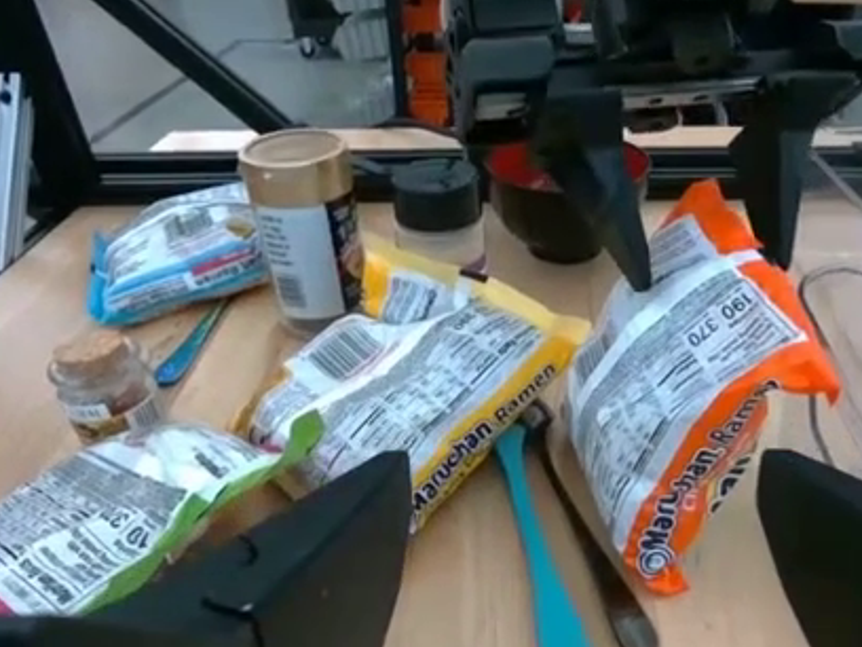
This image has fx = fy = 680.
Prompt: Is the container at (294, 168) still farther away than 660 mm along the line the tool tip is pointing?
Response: No

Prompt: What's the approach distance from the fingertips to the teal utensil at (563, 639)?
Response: 104 mm

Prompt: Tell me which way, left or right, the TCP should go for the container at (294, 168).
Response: Left

